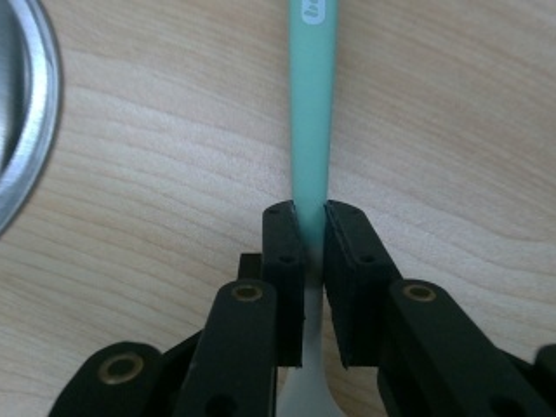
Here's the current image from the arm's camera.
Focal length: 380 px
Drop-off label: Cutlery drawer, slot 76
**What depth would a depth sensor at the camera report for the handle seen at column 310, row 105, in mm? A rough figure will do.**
88

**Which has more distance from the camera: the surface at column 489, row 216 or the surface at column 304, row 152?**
surface at column 489, row 216

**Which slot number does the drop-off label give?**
Slot 76

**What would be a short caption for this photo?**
Black gripper holding a mint-green handled utensil

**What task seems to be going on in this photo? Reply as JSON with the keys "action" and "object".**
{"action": "gripping", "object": "utensil with a mint-green handle"}

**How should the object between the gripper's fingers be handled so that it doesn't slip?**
Keep a firm, centred grip on its narrow shaft and move it slowly.

